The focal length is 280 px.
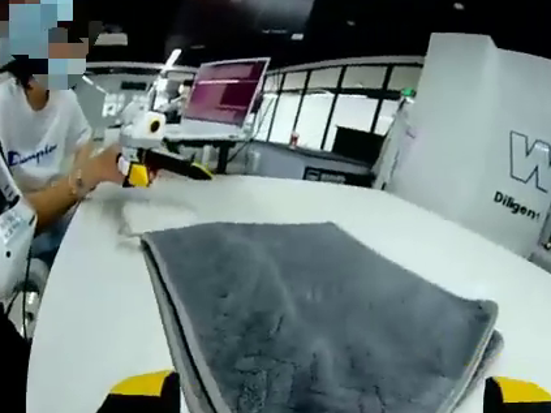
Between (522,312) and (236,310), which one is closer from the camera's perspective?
(236,310)

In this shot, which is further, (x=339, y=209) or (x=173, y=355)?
(x=339, y=209)

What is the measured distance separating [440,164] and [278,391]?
9.208ft

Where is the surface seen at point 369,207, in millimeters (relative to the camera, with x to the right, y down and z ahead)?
(282, 0, 802)

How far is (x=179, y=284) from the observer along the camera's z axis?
10.05 inches

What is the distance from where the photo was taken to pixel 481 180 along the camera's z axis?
81.69 inches

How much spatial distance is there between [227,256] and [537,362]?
0.42 m

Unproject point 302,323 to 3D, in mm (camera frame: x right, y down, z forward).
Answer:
(22, 101, 223)

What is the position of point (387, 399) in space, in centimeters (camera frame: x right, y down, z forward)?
(7.3, 13.1, 14.3)

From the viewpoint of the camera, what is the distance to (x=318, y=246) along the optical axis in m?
0.40

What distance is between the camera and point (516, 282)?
43.3cm

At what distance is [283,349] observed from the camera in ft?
0.60

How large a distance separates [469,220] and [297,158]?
1745 mm

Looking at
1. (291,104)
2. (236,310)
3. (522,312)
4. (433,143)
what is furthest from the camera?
(291,104)

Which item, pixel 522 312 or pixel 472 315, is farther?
pixel 522 312

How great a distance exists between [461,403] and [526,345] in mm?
194

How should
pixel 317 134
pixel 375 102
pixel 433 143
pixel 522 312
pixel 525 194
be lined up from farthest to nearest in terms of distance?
pixel 317 134
pixel 375 102
pixel 433 143
pixel 525 194
pixel 522 312

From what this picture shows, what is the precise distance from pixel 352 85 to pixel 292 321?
4.61 metres

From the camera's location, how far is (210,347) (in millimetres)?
181

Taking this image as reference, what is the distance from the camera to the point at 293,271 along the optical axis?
31.7 centimetres

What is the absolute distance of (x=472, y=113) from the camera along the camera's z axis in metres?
2.11

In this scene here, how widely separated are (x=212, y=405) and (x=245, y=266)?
7.06 inches

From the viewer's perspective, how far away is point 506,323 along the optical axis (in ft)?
0.87
